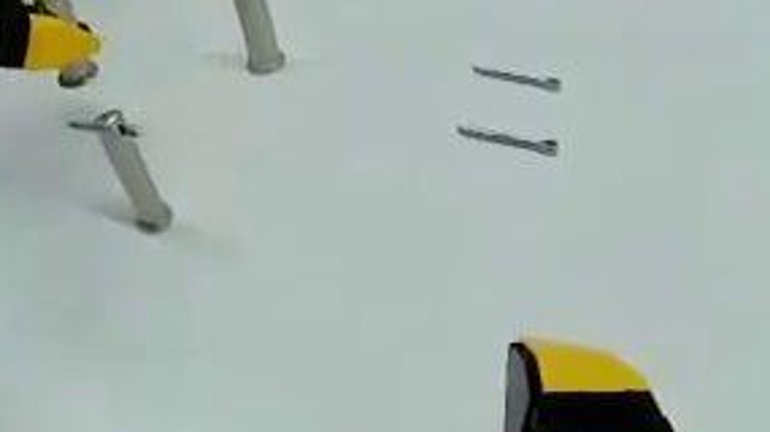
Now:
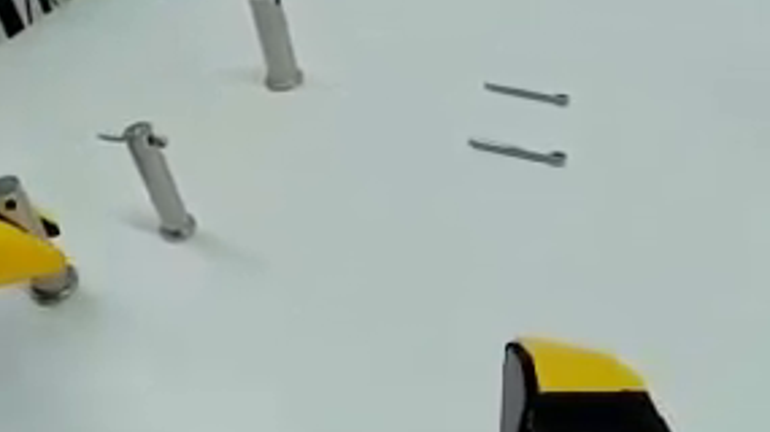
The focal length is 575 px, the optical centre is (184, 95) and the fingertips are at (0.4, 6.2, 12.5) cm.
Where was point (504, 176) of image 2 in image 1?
[493, 163]
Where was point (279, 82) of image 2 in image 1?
[261, 65]
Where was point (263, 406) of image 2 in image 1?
[244, 407]
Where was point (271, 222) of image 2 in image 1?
[251, 213]
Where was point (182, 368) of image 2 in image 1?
[161, 366]
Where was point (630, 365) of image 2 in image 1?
[632, 364]
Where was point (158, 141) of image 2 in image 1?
[130, 131]
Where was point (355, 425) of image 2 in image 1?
[338, 426]
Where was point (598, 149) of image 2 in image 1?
[589, 136]
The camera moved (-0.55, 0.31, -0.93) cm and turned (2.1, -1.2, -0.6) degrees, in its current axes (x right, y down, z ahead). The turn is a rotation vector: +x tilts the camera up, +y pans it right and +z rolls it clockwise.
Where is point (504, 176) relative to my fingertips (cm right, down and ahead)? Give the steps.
Same point in image 1: (493, 163)
Lens distortion: too large to triangulate
Depth ≈ 24.0 cm
Right of the camera ≈ 15.2 cm
Down from the camera ≈ 3.8 cm
From the fingertips = (right, down, depth) - fingertips = (15.2, 3.8, 24.0) - (0.4, 6.2, 12.5) = (14.8, -2.4, 11.5) cm
If I closed now, would that point be between the fingertips? no
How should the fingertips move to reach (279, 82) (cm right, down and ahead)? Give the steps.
Same point in image 1: (261, 65)
Lens distortion: small
Corrected for the turn = (261, 65) rotated by (-2.1, 1.2, 0.6) degrees = (273, 87)
Shift in x = 273 - 279 = -6 px, too small to triangulate
Depth ≈ 36.5 cm
Right of the camera = (x - centre x) · depth / focal length = (279 - 184) · 36.5 / 575 = 6.0 cm
Down from the camera = (y - centre y) · depth / focal length = (82 - 95) · 36.5 / 575 = -0.8 cm
From the fingertips = (right, down, depth) - fingertips = (6.0, -0.8, 36.5) - (0.4, 6.2, 12.5) = (5.6, -7.0, 24.0) cm
If I closed now, would that point be between the fingertips? no
